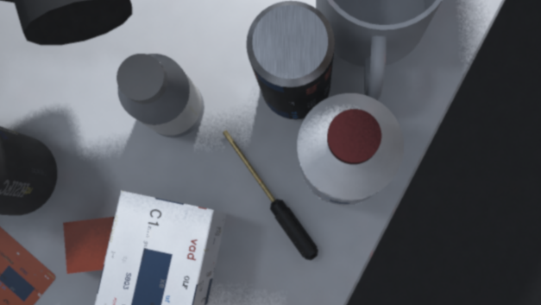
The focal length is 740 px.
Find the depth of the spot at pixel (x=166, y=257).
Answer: 487 millimeters.
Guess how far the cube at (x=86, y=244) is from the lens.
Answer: 530 millimeters.
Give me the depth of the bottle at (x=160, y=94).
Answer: 468 millimeters.
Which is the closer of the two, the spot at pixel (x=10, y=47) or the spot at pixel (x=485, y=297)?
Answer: The spot at pixel (x=10, y=47).
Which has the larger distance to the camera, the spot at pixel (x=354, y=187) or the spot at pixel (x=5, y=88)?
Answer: The spot at pixel (x=5, y=88).
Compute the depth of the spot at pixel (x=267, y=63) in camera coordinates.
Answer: 437 millimeters.
